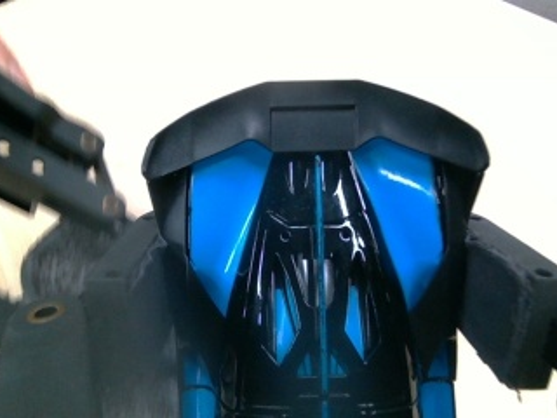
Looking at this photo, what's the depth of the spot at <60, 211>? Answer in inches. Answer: 4.9
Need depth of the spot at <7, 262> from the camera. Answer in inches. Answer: 9.2
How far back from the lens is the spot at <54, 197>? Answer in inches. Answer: 4.6
